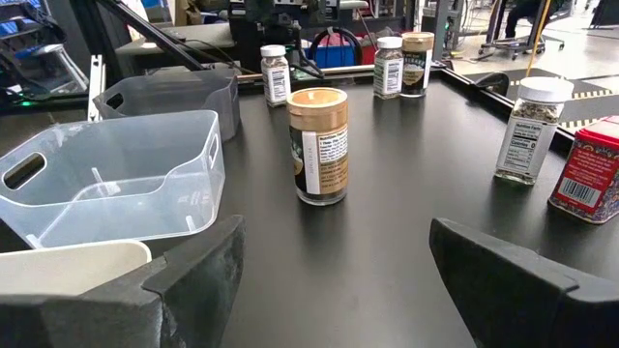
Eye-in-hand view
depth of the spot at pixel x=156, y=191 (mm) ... 274
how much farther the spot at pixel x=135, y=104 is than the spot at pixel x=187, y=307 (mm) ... 483
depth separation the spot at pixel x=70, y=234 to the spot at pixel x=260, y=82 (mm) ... 431
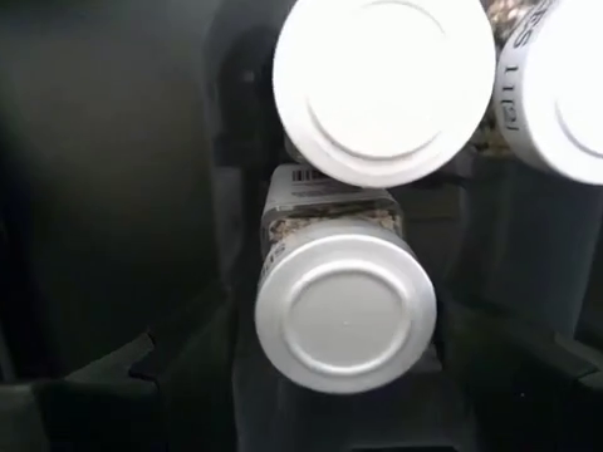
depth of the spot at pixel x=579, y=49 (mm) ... 83
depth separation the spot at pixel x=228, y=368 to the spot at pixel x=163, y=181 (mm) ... 116
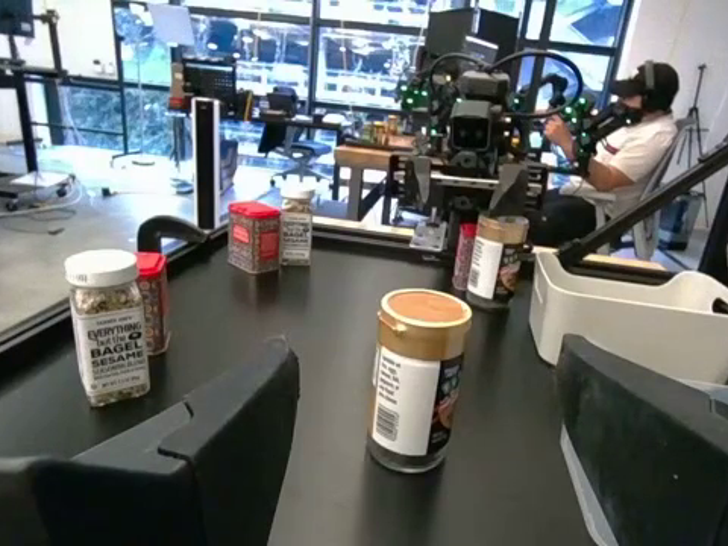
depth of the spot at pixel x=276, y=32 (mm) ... 3712
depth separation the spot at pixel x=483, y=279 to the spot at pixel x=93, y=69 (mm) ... 3403
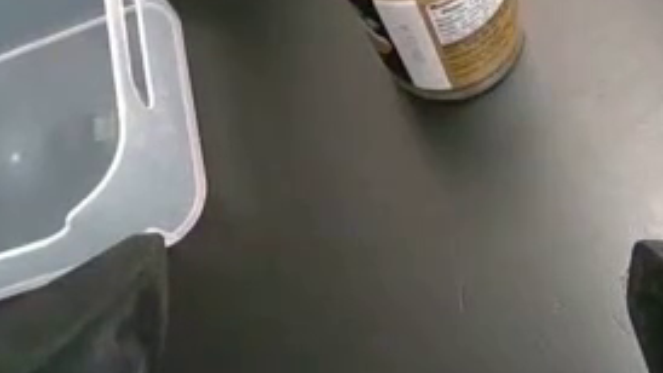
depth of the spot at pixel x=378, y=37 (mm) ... 271
